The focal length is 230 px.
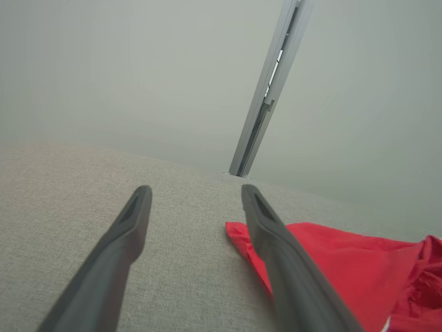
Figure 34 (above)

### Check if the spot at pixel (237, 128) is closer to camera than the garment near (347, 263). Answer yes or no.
no

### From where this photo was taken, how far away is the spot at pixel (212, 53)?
25.0 inches

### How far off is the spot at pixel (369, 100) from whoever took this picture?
27.8 inches

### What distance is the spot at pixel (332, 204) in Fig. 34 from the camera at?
18.8 inches

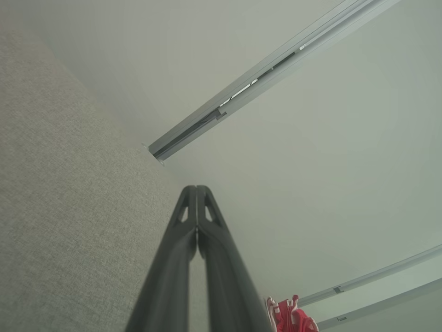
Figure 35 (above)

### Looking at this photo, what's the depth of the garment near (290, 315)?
18.0 inches

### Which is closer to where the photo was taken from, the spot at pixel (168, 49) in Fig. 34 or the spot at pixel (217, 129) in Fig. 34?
the spot at pixel (168, 49) in Fig. 34

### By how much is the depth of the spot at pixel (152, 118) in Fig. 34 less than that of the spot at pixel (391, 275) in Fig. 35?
12.2 inches

